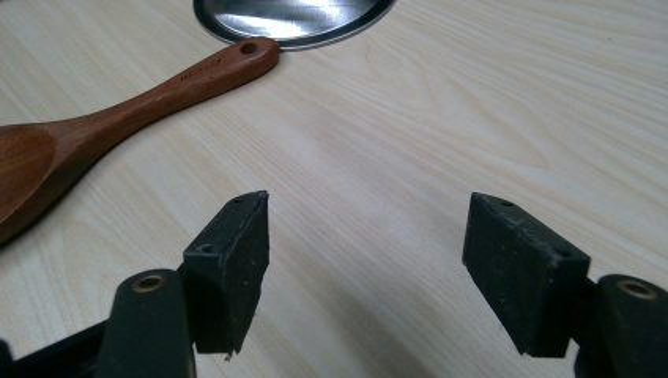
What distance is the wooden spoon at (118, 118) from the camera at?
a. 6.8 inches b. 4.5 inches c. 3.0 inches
a. 6.8 inches
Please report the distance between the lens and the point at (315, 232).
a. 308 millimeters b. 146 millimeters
b. 146 millimeters
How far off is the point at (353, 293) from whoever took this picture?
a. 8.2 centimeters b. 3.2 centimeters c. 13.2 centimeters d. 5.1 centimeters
c. 13.2 centimeters
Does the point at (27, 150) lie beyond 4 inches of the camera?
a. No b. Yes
b. Yes
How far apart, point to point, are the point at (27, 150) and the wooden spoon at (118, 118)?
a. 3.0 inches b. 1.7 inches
b. 1.7 inches
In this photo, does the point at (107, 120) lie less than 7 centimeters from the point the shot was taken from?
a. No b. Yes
a. No
